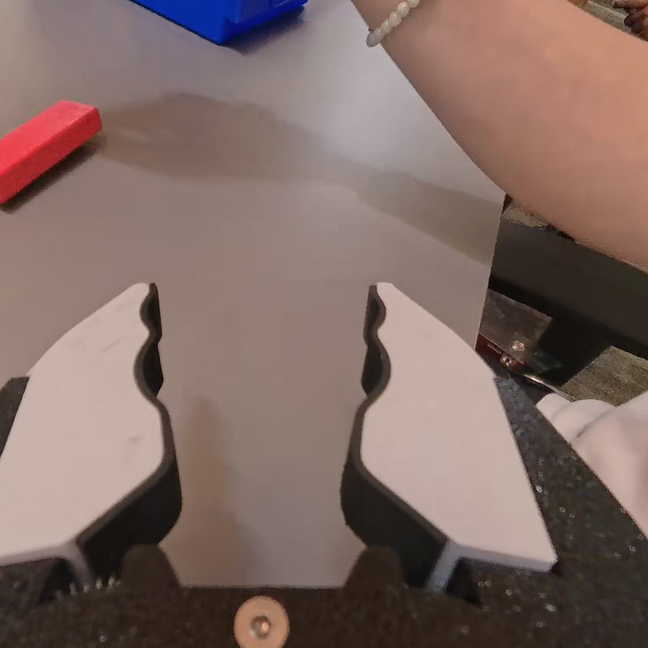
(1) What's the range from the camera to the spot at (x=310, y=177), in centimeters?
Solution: 33.3 cm.
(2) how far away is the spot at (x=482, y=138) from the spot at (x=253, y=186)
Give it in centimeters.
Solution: 14.5 cm.
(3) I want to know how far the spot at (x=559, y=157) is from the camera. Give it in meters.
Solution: 0.267 m.
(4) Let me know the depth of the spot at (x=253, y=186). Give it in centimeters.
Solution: 30.7 cm.
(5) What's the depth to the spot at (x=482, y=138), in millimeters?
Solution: 276 mm.
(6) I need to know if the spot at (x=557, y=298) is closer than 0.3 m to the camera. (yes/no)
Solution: No.
